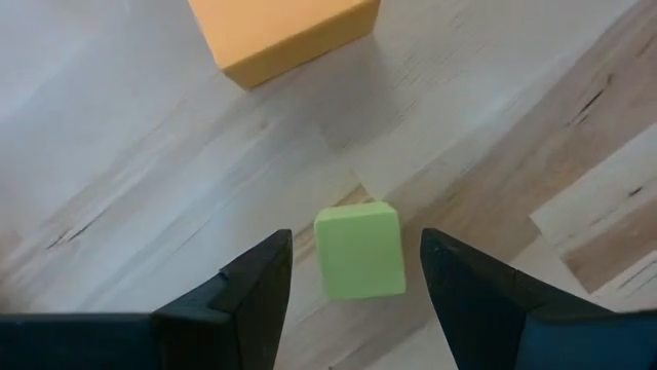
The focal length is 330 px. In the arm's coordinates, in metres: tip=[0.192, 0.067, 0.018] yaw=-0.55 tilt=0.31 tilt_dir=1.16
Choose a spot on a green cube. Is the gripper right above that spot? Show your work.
Green cube: at (357, 250)
Spot straight below the gripper: (361, 244)
Gap right in the image ≈ -0.002 m
Gap up in the image ≈ -0.002 m
Image right, in the arm's axes = (cos(yaw), sin(yaw)) = (cos(-0.55), sin(-0.55)) = (0.853, -0.523)
Image up, in the arm's axes = (-sin(yaw), cos(yaw)) = (0.523, 0.853)
Move = gap right * image right + gap up * image up = -0.002 * (0.853, -0.523) + (-0.002) * (0.523, 0.853) = (-0.003, -0.001) m
New position = tip + move = (0.192, 0.067) + (-0.003, -0.001) = (0.189, 0.066) m
Length of the move = sqrt((-0.003)^2 + (-0.001)^2) = 0.003 m
Lined up (within 0.02 m)? 0.003 < 0.02, so yes
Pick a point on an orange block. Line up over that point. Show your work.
Orange block: at (282, 30)
Spot straight below the gripper: (361, 244)
Gap right in the image ≈ -0.027 m
Gap up in the image ≈ 0.073 m
Image right, in the arm's axes = (cos(yaw), sin(yaw)) = (cos(-0.55), sin(-0.55)) = (0.853, -0.523)
Image up, in the arm's axes = (-sin(yaw), cos(yaw)) = (0.523, 0.853)
Move = gap right * image right + gap up * image up = -0.027 * (0.853, -0.523) + 0.073 * (0.523, 0.853) = (0.015, 0.076) m
New position = tip + move = (0.192, 0.067) + (0.015, 0.076) = (0.207, 0.143) m
Length of the move = sqrt(0.015^2 + 0.076^2) = 0.077 m
Already lined up (within 0.02 m)? 0.077 >= 0.02, so no
